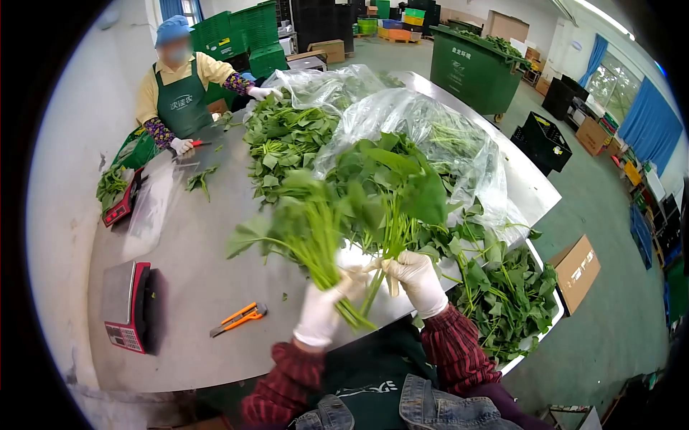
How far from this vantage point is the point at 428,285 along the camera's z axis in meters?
0.319

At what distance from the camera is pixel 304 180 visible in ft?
1.207

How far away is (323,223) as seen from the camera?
1.137 ft

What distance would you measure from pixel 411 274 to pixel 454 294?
0.446 metres

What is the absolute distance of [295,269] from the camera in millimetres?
555

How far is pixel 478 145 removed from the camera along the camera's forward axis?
2.228 feet

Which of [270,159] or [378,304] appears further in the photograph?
[270,159]

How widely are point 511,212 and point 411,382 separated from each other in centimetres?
64.7

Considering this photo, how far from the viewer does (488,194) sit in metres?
0.639

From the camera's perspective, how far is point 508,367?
494mm

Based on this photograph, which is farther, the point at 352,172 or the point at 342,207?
the point at 352,172

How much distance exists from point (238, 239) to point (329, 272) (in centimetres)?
15.4

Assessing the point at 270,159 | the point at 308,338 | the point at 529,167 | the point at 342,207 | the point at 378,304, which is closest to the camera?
the point at 308,338

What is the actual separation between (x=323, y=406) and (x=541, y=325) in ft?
2.553

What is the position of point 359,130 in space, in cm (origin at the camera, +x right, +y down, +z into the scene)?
(-1.4, -32.1, 69.1)

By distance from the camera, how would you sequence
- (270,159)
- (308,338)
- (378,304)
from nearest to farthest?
(308,338) → (378,304) → (270,159)

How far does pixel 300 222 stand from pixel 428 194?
207mm

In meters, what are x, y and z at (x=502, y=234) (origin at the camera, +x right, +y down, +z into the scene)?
(0.446, 0.026, 0.612)

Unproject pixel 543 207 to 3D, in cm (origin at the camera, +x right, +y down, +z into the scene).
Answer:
(74.5, -7.7, 69.1)

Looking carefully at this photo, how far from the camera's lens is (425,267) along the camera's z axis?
1.084ft

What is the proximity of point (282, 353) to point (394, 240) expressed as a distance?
261 mm

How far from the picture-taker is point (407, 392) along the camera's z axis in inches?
10.09
